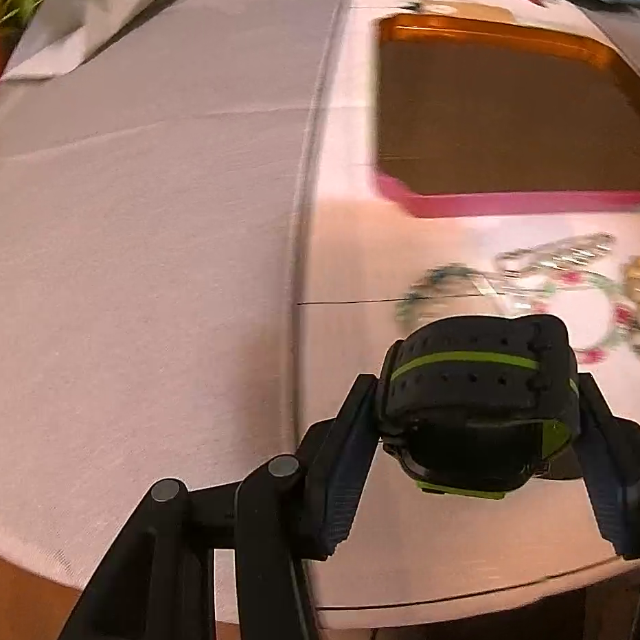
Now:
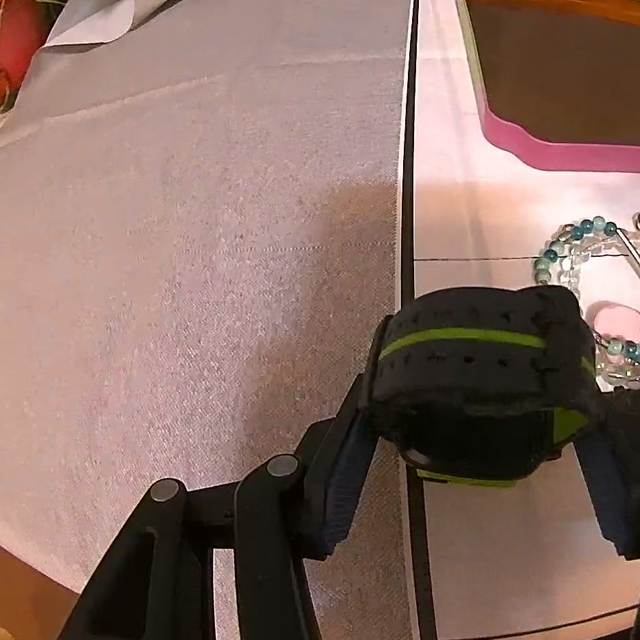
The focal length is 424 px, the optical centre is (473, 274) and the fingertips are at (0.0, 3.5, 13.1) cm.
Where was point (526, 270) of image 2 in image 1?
[392, 311]
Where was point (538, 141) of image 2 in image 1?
[418, 191]
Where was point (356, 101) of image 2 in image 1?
[266, 154]
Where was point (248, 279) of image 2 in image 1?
[171, 317]
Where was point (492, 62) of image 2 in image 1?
[391, 109]
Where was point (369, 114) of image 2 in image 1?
[276, 166]
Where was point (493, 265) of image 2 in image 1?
[367, 307]
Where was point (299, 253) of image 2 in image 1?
[212, 296]
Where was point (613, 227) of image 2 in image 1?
[471, 270]
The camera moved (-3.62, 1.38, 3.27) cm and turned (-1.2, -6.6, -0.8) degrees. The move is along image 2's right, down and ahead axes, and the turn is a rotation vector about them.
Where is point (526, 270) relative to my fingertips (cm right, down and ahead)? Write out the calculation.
Same point in image 1: (392, 311)
Lens distortion: small
Corrected for the turn = (392, 311) rotated by (1.2, 6.6, 0.8) degrees = (441, 301)
Parallax in x = 441 - 526 = -85 px
Pixels from centre = 441 - 473 = -32 px
Depth = (focal length * move right - pixels from centre * move ahead) / parallax = (424 * (-3.62) - (-32) * 3.27) / (-85) = (-1534.88 - (-104.64)) / (-85) = -1430.24 / (-85) = 16.8 cm
Right of the camera = (x - centre x) * depth / focal length = (526 - 473) * 16.8 / 424 = 2.1 cm
Down from the camera = (y - centre y) * depth / focal length = (270 - 274) * 16.8 / 424 = -0.2 cm
From the fingertips = (right, down, depth) - fingertips = (2.1, -0.2, 16.8) - (0.0, 3.5, 13.1) = (2.1, -3.7, 3.7) cm
Between the fingers? no
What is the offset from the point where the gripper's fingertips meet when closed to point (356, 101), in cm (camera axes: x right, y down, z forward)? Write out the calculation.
Same point in image 1: (266, 154)
Lens distortion: large, but it has little effect on this depth
Corrected for the turn = (266, 154) rotated by (1.2, 6.6, 0.8) degrees = (324, 148)
Parallax in y = 148 - 101 = 47 px
Pixels from centre = 148 - 274 = -126 px
Depth = (focal length * move down - pixels from centre * move ahead) / parallax = (424 * 1.38 - (-126) * 3.27) / 47 = (585.12 - (-412.02)) / 47 = 997.14 / 47 = 21.2 cm
Right of the camera ~ -6.4 cm
Down from the camera ~ -9.4 cm
From the fingertips = (right, down, depth) - fingertips = (-6.4, -9.4, 21.2) - (0.0, 3.5, 13.1) = (-6.4, -12.9, 8.1) cm
Between the fingers? no
